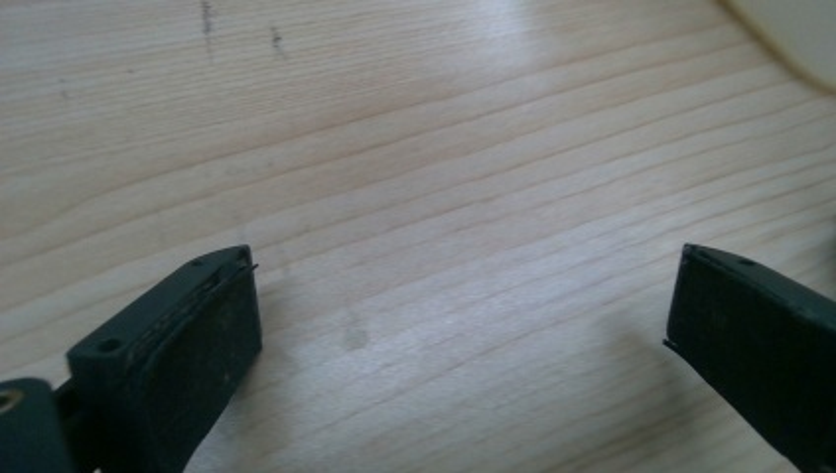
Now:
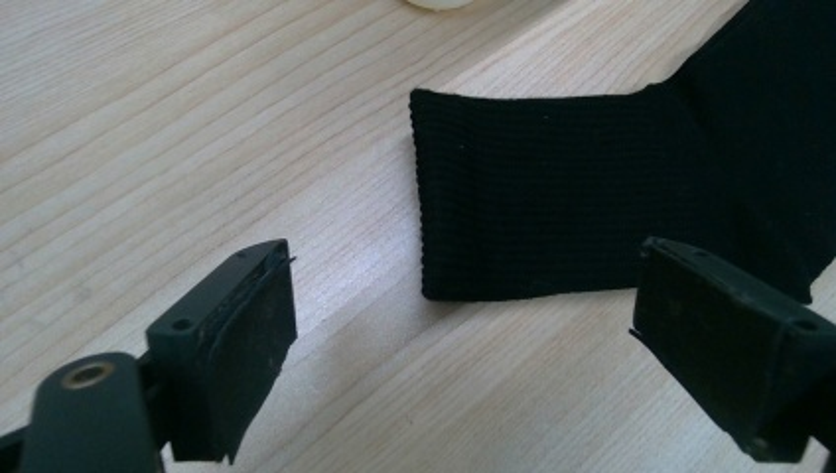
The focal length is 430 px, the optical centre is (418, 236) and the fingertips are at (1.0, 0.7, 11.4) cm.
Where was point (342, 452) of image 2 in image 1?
out of view
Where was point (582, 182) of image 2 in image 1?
out of view
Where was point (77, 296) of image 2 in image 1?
[348, 339]
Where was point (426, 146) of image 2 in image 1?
out of view
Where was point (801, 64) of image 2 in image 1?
out of view
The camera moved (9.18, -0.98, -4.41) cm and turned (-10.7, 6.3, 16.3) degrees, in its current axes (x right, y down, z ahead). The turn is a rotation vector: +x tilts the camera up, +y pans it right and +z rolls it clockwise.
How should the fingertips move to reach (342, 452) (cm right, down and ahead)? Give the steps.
Match in image 1: out of view, so can't triangulate
Depth by eye ≈ 13.3 cm
Right of the camera = (x − centre x) × depth ÷ focal length = (342 − 418) × 13.3 ÷ 430 = -2.4 cm
Down from the camera = (y − centre y) × depth ÷ focal length = (452 − 236) × 13.3 ÷ 430 = 6.7 cm
From the fingertips = (right, down, depth) − fingertips = (-2.4, 6.7, 13.3) − (1.0, 0.7, 11.4) = (-3.4, 6.0, 1.9) cm
Between the fingers? no
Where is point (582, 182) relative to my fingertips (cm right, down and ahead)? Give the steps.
Match in image 1: out of view, so can't triangulate
Depth by eye ≈ 15.8 cm
Right of the camera = (x − centre x) × depth ÷ focal length = (582 − 418) × 15.8 ÷ 430 = 6.0 cm
Down from the camera = (y − centre y) × depth ÷ focal length = (182 − 236) × 15.8 ÷ 430 = -2.0 cm
From the fingertips = (right, down, depth) − fingertips = (6.0, -2.0, 15.8) − (1.0, 0.7, 11.4) = (5.0, -2.7, 4.4) cm
Between the fingers? no
